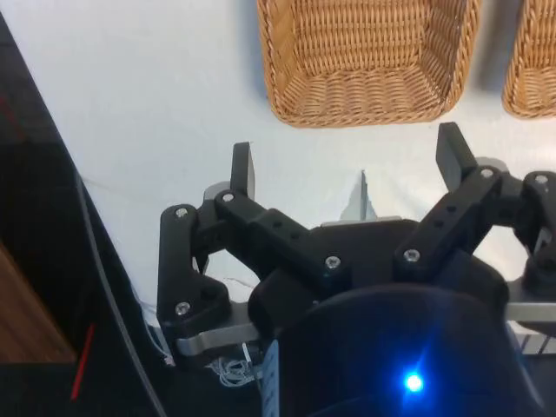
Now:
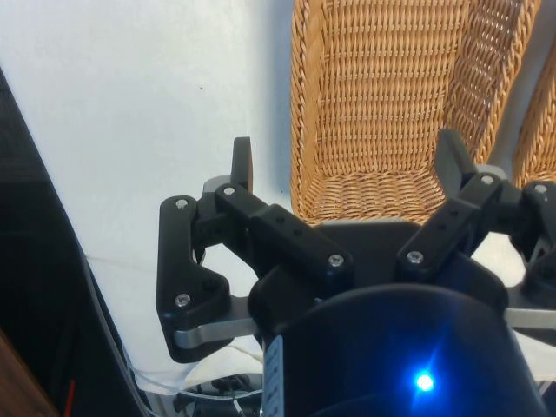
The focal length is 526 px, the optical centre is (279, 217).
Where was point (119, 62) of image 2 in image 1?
out of view
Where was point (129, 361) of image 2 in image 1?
[136, 295]
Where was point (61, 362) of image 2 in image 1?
[82, 308]
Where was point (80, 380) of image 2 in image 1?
[99, 325]
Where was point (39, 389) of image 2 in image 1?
[56, 327]
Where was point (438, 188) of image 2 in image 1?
[429, 85]
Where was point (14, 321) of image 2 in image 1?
[41, 271]
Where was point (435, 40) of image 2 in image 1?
out of view
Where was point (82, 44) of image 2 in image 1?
out of view
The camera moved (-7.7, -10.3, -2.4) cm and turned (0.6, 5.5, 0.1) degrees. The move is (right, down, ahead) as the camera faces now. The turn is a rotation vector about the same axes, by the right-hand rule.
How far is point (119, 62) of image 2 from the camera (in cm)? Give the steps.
Match in image 1: out of view, so can't triangulate
Depth ≈ 50.6 cm
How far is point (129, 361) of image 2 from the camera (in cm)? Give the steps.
Match in image 1: (136, 295)
Lens distortion: small
With the camera's turn undone = (136, 295) rotated by (-0.6, -5.5, -0.1) degrees = (80, 304)
Parallax in y = 304 - 361 = -57 px
Pixels from centre = 304 - 217 = 87 px
Depth = (focal length × move down - pixels from centre × move ahead) / parallax = (526 × (-10.3) - 87 × (-2.4)) / (-57) = (-5417.8 - (-208.8)) / (-57) = -5209 / (-57) = 91.4 cm
